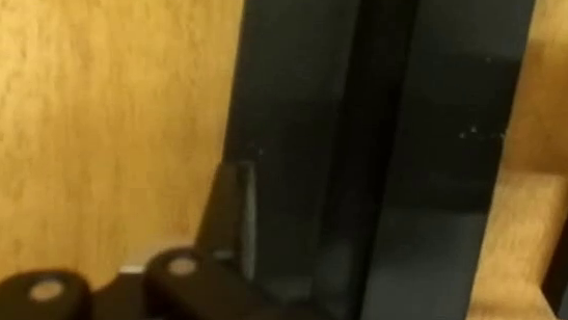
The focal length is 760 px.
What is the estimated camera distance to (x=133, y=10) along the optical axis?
0.183m

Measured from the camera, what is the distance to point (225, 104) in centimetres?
18.9

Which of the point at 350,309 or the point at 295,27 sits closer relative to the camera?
the point at 295,27

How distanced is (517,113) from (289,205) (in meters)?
0.061

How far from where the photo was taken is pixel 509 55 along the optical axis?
168 millimetres

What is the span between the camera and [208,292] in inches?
4.36

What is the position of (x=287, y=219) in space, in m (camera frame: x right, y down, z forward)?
(0.001, 0.014, 0.181)

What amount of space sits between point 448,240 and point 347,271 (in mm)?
27

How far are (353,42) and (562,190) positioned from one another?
0.220ft

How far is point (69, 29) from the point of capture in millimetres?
184

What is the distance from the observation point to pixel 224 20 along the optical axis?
0.182m

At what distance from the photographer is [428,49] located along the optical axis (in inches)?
6.61

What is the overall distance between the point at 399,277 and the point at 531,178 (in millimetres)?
43

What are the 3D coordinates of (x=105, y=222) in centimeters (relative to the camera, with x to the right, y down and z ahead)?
(-4.6, 1.6, 20.0)

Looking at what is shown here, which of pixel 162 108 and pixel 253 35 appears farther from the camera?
pixel 162 108

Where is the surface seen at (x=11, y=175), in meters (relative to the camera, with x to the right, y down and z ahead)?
(-0.068, 0.003, 0.196)

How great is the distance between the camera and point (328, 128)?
0.174 metres

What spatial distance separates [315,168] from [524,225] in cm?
6.0

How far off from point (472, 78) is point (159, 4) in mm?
76

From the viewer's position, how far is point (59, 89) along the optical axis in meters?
0.189
